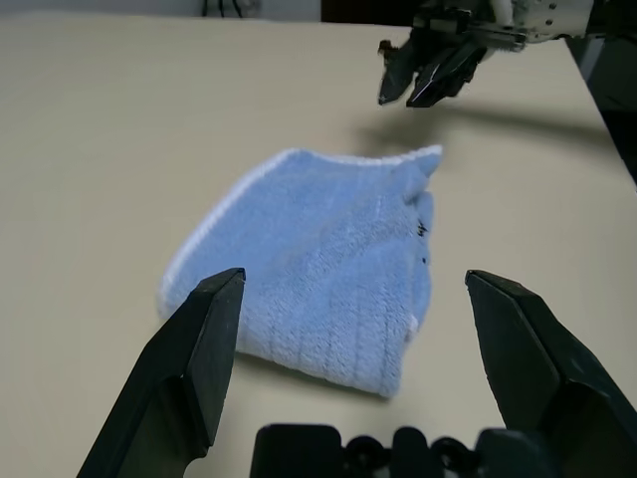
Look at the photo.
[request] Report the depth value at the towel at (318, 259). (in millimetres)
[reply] 210 millimetres
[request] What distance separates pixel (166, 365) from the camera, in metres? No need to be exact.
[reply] 0.07 metres
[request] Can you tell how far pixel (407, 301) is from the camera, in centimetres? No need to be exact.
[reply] 19 centimetres
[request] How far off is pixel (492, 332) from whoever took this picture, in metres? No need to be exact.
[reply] 0.10 metres
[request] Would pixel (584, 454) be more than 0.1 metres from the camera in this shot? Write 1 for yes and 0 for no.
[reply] 0
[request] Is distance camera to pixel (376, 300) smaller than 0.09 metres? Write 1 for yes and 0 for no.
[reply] 0
